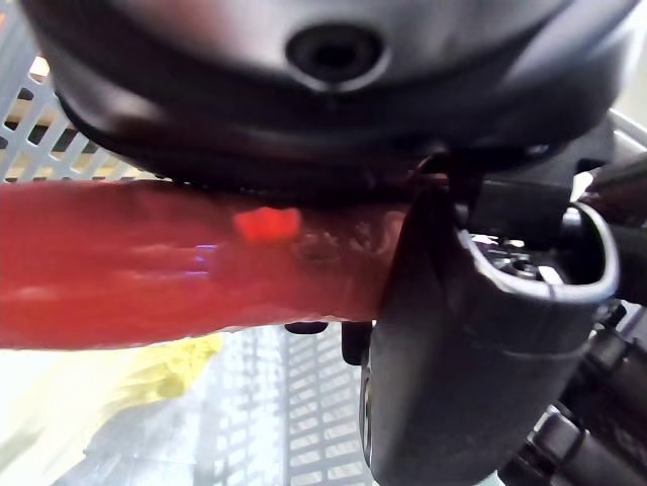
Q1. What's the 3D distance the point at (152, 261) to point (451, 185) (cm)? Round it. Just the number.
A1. 6

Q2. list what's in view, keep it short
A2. Black gripper, long red object, yellow item, grey plastic basket.

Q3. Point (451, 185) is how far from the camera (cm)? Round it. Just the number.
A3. 6

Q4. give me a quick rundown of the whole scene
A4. A black robotic gripper fills the top and right of the view, with a long, shiny red object right up against it. Below and behind are the perforated grey walls of a plastic basket, with something yellow at the lower left.

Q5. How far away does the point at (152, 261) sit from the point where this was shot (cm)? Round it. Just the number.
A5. 6

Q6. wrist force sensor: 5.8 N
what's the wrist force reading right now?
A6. The wrist force sensor reads 5.8 N.

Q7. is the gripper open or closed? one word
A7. Closed

